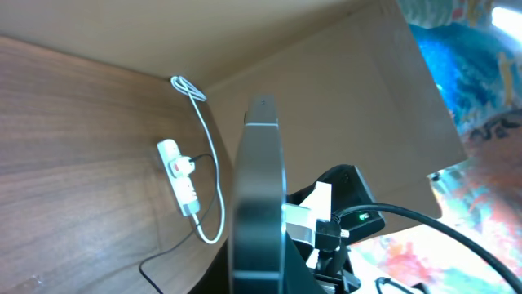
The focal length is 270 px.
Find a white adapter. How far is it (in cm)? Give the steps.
Position in the image: (178, 164)
Edge pixels: (169, 139), (196, 213)
Size in the image = √((196 − 169)² + (213 − 139)²) = 79 px
Physical size ≈ 20.6 cm
Distance from the camera = focal length × physical size ÷ size in the image = 270 × 20.6 ÷ 79 = 70.4 cm
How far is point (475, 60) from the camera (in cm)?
197.1
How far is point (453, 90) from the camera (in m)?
2.020
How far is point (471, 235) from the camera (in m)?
2.056
